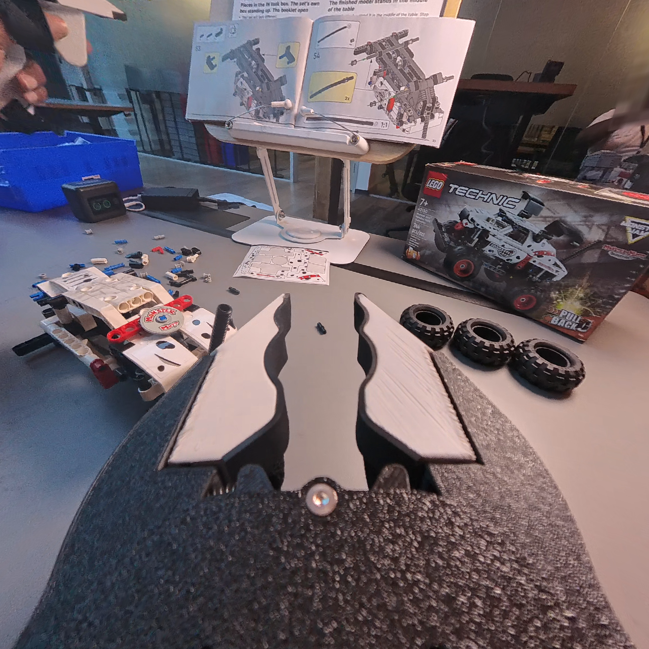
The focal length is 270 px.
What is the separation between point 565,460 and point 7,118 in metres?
0.61

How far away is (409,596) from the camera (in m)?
0.04

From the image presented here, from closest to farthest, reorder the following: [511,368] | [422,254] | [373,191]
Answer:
[511,368] < [422,254] < [373,191]

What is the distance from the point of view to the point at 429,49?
312mm

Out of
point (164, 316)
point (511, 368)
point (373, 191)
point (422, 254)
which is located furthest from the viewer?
point (373, 191)

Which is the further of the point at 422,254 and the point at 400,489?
the point at 422,254

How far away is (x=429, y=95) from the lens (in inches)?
12.60

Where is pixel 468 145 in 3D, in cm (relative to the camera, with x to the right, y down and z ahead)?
(73.3, -91.1, 138.9)

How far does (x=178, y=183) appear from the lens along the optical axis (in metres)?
3.48

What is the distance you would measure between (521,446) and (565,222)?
333 mm

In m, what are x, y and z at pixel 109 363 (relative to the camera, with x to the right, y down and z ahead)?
(-0.155, 0.028, 0.196)

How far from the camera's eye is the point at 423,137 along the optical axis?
1.081ft

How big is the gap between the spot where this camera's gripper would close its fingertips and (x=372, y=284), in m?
0.25

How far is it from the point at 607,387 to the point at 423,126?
1.120ft

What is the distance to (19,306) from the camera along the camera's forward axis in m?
0.30

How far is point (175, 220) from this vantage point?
536 mm

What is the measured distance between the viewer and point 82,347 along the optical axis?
184 millimetres

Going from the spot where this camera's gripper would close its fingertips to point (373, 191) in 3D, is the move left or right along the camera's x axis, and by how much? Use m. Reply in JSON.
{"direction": "right", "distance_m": 0.683}

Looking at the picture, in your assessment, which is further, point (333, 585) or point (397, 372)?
point (397, 372)

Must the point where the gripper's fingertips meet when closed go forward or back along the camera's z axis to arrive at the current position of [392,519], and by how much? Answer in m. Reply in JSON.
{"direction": "back", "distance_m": 0.104}

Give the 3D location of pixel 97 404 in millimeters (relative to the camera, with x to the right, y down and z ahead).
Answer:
(-175, 62, 211)

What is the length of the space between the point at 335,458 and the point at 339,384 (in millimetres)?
66

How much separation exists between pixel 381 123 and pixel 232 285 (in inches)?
10.93

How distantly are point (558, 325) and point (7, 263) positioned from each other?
70.7cm

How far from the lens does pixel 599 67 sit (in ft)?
7.84

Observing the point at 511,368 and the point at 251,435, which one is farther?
the point at 511,368

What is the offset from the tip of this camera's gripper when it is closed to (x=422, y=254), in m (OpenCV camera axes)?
(0.155, -0.095, 0.276)
